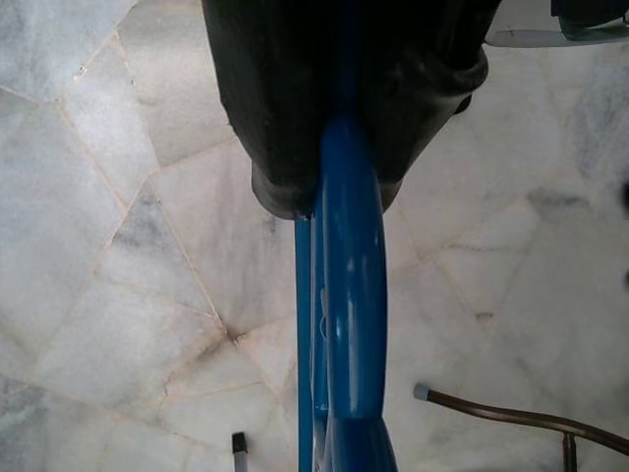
**does the camera sit more than 30 centimeters from point x=200, y=265**
Yes

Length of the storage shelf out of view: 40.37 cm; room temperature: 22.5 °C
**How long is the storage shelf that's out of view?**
The storage shelf is 40.37 cm long.

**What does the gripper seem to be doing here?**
Holding or reaching for a blue bar

**How much farther from the camera is point x=17, y=390 than point x=20, y=52? Round it. Answer in a sentence.**
Taking point x=20, y=52 as the reference, point x=17, y=390 is farther away by 9 centimeters.

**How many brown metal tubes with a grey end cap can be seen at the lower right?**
One

**Which one is closer up, point x=542, y=57 or point x=503, y=378? Answer in a sentence.**
Comparing point x=542, y=57 and point x=503, y=378, the smaller distance from the camera belongs to point x=542, y=57.

**Distance of the marble floor near x=108, y=296 from the lens? Round it. Answer in a sentence.**
In camera coordinates, the marble floor near x=108, y=296 has a depth of 65 centimeters.

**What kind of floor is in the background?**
Pale marble in irregular pieces

